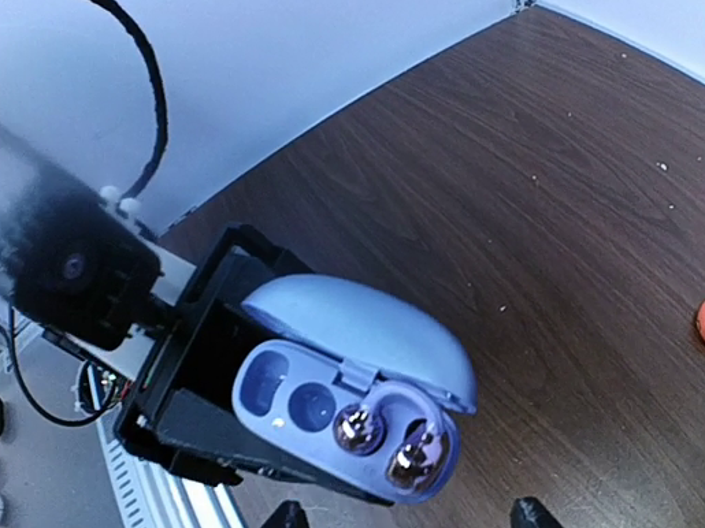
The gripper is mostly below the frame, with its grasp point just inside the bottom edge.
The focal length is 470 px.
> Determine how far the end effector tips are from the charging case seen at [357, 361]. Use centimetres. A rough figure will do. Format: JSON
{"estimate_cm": 4}
